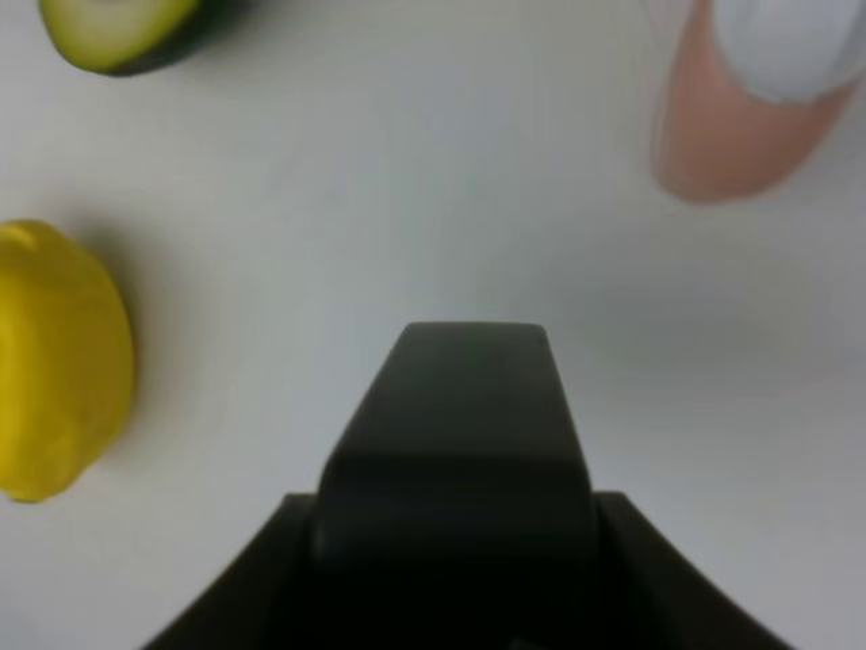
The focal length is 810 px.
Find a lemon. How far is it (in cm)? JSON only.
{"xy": [53, 358], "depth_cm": 23.4}
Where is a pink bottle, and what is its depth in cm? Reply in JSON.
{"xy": [736, 109], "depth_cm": 14.7}
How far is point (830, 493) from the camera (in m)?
0.246
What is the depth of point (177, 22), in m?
0.216
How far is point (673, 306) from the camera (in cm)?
24.8
